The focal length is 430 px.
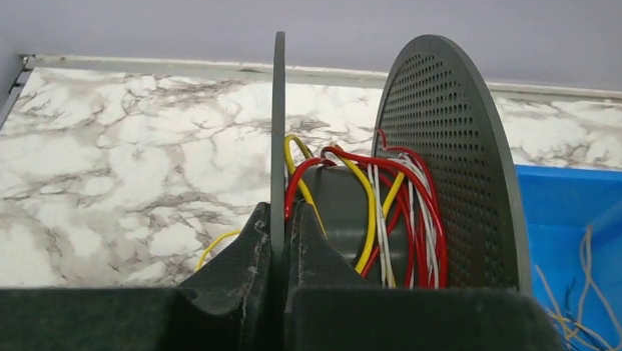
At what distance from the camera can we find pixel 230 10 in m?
0.557

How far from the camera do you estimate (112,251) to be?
490 millimetres

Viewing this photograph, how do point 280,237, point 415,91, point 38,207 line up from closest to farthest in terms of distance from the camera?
1. point 280,237
2. point 415,91
3. point 38,207

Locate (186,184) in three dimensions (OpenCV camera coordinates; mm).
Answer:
(-153, 11, 534)

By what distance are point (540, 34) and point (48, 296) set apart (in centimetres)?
64.6

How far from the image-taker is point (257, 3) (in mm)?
546

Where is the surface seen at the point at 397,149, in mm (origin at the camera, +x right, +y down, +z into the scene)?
(40, -12, 202)

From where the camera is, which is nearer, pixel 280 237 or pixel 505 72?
pixel 280 237

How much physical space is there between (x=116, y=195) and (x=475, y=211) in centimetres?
48.2

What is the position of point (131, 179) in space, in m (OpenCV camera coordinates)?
(-0.223, 0.005, 0.536)

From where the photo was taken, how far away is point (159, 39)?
609 millimetres

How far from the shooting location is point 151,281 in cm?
47.4

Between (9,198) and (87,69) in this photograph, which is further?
(87,69)

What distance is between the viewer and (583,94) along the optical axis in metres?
0.627

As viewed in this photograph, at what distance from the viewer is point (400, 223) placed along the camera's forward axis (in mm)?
170

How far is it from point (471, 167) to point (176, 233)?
42.4 centimetres

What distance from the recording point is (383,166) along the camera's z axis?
18.2 centimetres

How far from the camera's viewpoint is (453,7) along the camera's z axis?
53.2 cm

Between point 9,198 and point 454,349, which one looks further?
point 9,198

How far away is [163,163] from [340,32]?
0.948 feet

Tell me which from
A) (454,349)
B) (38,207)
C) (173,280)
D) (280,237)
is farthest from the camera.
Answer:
(38,207)

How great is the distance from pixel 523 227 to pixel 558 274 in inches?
17.22

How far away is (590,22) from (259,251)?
1.998 feet
